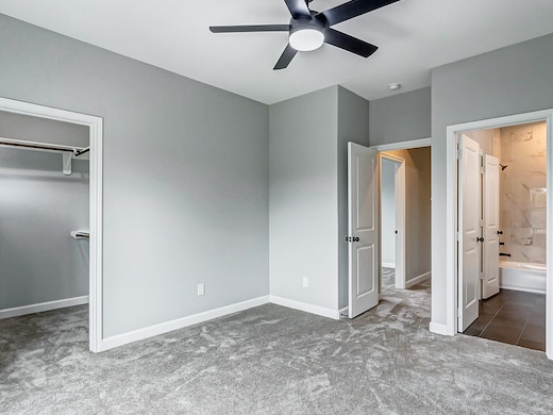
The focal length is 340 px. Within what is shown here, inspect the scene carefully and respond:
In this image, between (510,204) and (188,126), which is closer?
(188,126)

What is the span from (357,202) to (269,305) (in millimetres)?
1755

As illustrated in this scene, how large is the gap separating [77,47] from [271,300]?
11.6ft

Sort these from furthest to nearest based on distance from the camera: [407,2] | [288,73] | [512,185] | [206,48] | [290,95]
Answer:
1. [512,185]
2. [290,95]
3. [288,73]
4. [206,48]
5. [407,2]

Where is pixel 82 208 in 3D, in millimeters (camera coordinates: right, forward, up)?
(-2576, 4455, -9)

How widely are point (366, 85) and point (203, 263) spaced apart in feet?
9.16

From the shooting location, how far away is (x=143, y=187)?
10.9 ft

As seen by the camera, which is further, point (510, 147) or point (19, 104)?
point (510, 147)

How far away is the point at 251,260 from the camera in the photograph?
4432mm

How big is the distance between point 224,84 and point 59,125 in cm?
206

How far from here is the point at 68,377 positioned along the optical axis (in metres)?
2.49

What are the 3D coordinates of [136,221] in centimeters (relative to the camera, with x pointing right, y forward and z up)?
(-136, 327, -14)

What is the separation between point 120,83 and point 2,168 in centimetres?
194

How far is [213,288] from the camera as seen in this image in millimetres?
3961

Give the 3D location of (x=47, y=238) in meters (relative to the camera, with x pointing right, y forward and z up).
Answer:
(-2.86, 4.16, -0.39)

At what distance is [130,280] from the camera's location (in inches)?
126

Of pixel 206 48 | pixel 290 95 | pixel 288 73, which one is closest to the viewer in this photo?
pixel 206 48

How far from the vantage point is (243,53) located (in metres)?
3.19

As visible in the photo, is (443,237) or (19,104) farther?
(443,237)

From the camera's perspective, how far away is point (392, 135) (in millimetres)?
4417

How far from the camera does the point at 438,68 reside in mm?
3528

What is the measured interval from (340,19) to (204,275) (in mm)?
2860

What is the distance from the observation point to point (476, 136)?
465cm
